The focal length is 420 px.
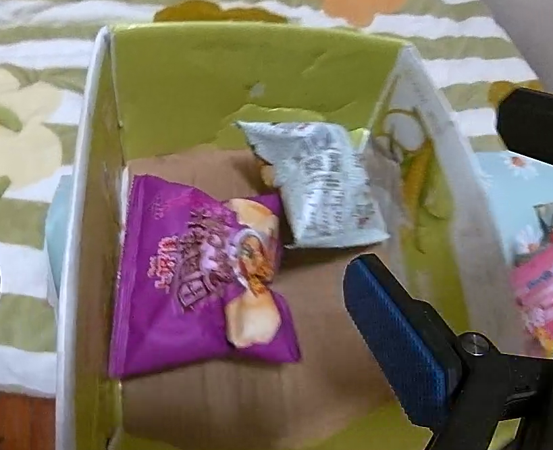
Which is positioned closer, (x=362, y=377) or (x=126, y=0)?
(x=362, y=377)

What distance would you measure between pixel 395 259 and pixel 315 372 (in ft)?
0.378

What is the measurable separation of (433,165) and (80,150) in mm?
251

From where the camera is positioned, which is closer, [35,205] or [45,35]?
[35,205]

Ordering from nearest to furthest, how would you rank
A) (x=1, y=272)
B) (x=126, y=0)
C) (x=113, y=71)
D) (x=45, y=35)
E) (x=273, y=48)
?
(x=113, y=71) < (x=273, y=48) < (x=1, y=272) < (x=45, y=35) < (x=126, y=0)

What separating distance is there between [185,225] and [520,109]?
0.198 m

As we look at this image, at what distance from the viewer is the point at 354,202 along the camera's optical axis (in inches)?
12.17

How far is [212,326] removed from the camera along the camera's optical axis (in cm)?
24.3

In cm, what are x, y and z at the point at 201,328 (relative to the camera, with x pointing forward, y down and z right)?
(24.1, 6.2, -4.2)

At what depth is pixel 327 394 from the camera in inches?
11.86

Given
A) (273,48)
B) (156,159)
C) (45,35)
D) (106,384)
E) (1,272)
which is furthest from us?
(45,35)

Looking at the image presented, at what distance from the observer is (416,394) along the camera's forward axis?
0.084 meters

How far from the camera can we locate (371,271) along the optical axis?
0.362 feet

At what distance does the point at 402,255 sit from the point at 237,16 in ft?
1.873

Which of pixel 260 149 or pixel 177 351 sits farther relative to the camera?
pixel 260 149

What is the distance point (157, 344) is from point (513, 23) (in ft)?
4.238

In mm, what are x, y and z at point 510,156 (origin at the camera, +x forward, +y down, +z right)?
(480, -69, 311)

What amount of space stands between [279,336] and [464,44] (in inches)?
34.01

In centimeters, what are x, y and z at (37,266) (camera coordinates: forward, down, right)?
(46.3, 6.4, -29.4)

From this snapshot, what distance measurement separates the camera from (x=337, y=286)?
34.1cm

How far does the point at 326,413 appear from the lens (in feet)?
0.966

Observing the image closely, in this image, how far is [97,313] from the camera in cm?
20.9

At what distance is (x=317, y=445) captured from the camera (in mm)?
280
